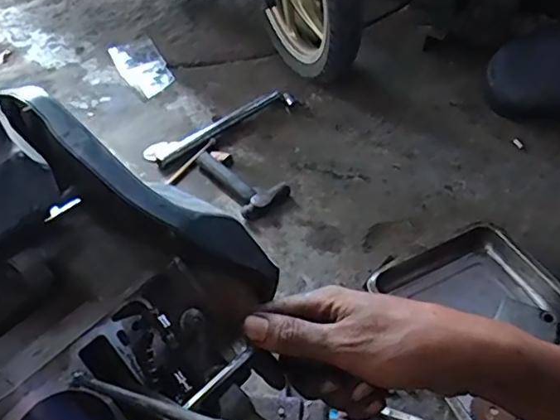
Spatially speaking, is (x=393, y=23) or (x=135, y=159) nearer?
(x=135, y=159)

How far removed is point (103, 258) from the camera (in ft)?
1.203

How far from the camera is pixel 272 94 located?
1.288 m

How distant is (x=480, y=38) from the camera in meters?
1.354

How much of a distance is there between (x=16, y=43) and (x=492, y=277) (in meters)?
1.319

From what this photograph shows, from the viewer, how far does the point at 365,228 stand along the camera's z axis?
1048 millimetres

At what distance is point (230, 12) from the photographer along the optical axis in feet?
5.472

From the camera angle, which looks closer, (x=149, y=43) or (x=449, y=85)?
(x=449, y=85)

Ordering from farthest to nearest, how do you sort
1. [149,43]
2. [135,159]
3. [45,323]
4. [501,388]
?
[149,43] → [135,159] → [45,323] → [501,388]

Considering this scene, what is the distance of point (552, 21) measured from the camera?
1195mm

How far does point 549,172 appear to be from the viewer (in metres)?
1.111

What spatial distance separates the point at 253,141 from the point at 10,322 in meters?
0.903

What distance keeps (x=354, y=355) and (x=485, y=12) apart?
1235 mm

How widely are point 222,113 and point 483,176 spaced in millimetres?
603

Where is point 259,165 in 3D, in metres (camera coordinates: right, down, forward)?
(-0.042, -0.094, 1.181)

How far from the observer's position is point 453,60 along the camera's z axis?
1394mm

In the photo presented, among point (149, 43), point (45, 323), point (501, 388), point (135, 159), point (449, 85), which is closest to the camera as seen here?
point (501, 388)

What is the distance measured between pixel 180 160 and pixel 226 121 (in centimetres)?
13.9

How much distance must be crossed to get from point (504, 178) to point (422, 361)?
0.884 metres

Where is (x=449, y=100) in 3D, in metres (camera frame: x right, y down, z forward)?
(0.405, -0.261, 1.316)

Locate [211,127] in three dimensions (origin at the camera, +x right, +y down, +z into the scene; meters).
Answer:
(-0.149, -0.182, 1.246)

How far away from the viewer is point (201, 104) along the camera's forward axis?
1319mm
